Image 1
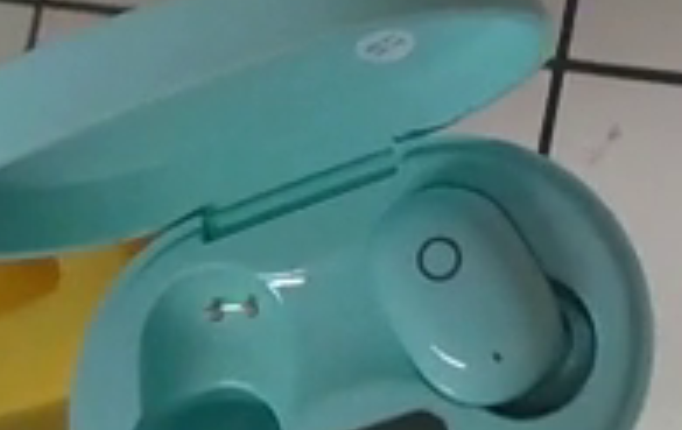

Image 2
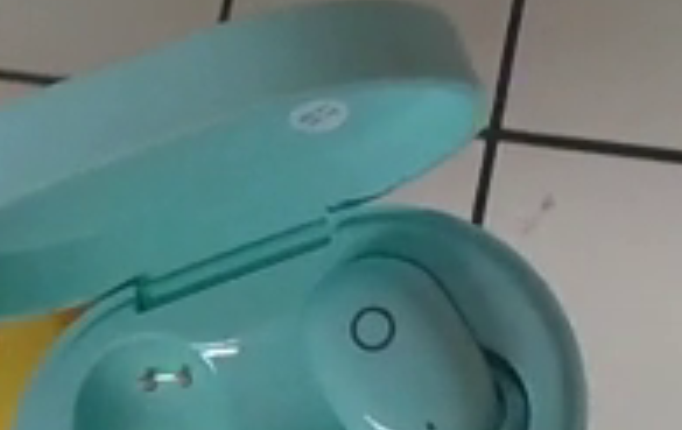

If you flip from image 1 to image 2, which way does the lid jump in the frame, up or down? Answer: down
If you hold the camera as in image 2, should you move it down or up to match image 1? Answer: down
